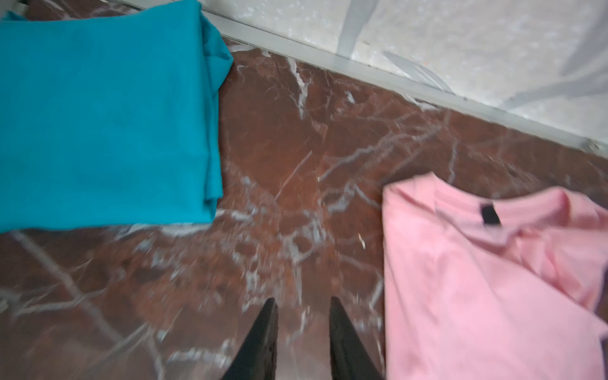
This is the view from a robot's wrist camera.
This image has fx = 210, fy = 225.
### Which horizontal and vertical shift centers the end effector on the cloth at pixel x=110, y=86? Use a full sentence.
Centering the claw on the cloth at pixel x=110, y=86 means moving it 6.8 inches left and 3.1 inches up.

### How far to the side of the end effector does the black tag lie? Use a full sentence.
Measured sideways from the fingers, the position of the black tag is 7.9 inches right.

### How far ahead, along the approach direction, is the black tag from the gripper fingers? Use a full sentence.
The approach-axis offset between the TCP and the black tag is 5.0 inches.

### Looking at this photo, what's the depth of the cloth at pixel x=110, y=86? Use a full sentence.
The cloth at pixel x=110, y=86 has a depth from the camera of 7.6 inches.

